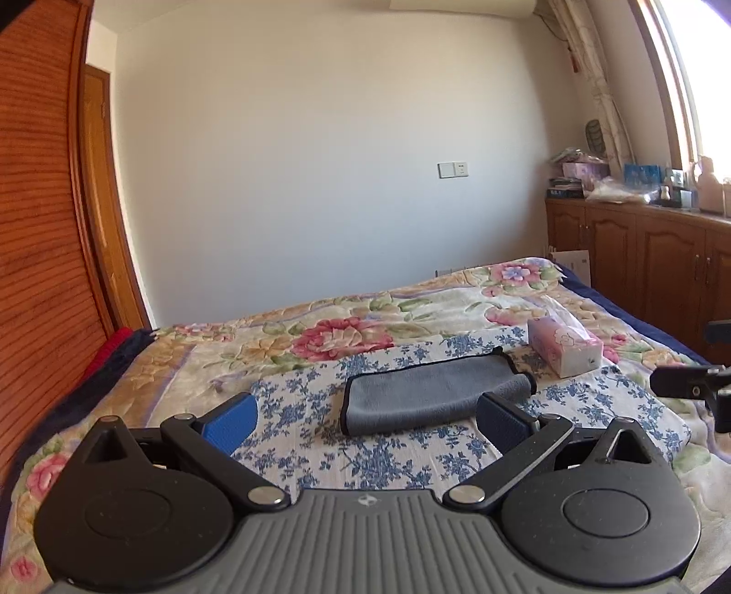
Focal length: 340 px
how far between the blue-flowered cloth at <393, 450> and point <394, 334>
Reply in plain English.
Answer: I get 0.44 metres.
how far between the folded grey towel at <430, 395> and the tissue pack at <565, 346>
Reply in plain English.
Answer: I get 0.24 metres.
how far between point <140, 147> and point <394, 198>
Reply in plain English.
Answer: I get 1.51 metres.
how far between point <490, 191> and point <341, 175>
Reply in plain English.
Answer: I get 0.83 metres.
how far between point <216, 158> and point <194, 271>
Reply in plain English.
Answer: I get 0.64 metres.
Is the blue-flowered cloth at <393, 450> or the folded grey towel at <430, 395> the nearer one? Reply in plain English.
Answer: That would be the blue-flowered cloth.
